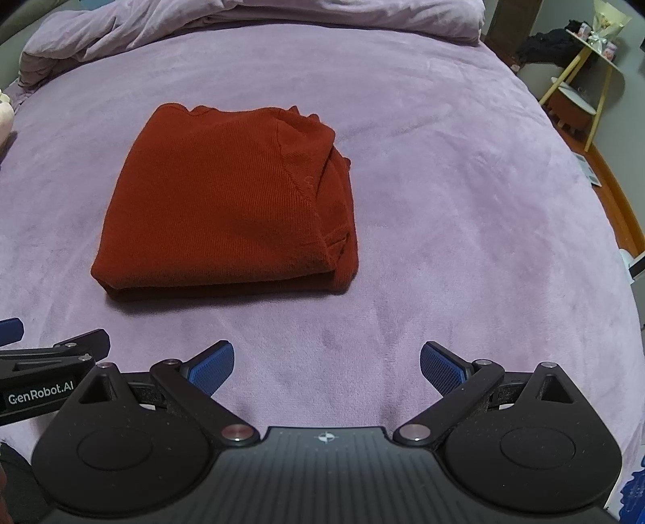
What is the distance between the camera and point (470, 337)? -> 231 mm
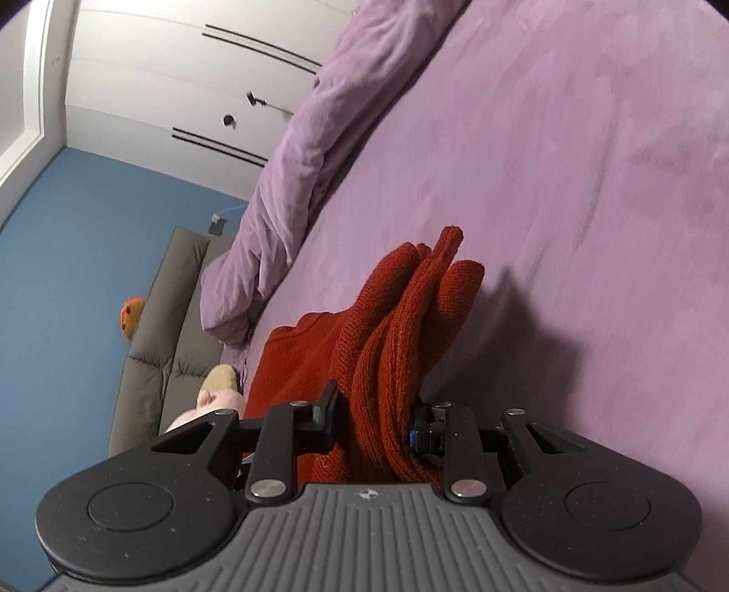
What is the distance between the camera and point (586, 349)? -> 173 mm
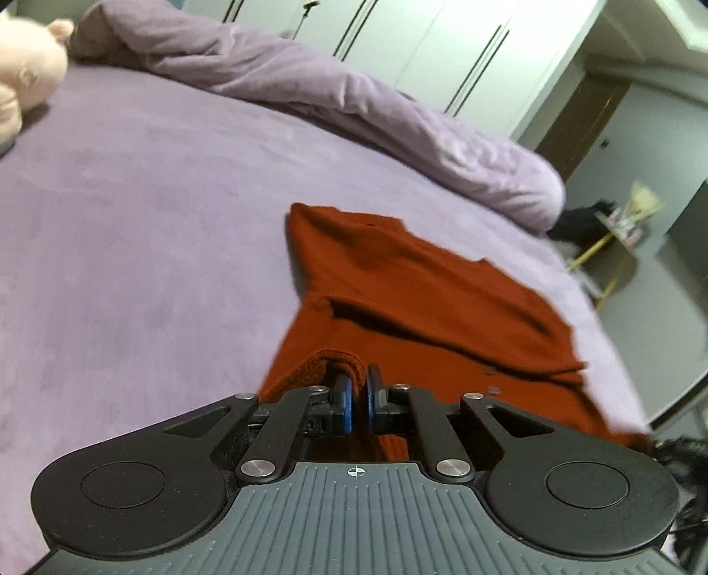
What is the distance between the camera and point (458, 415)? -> 94 mm
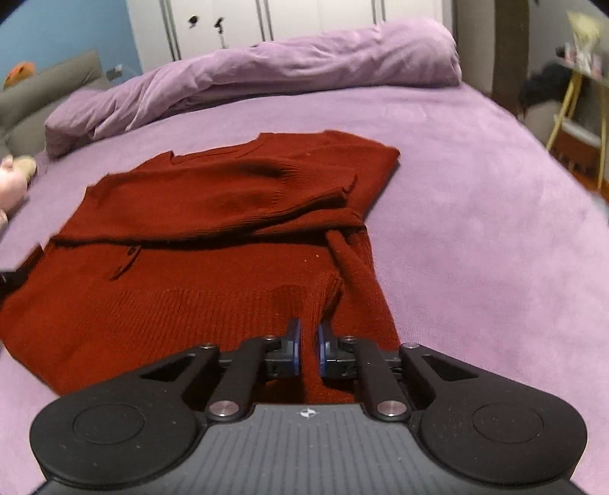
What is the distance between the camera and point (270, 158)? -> 283 mm
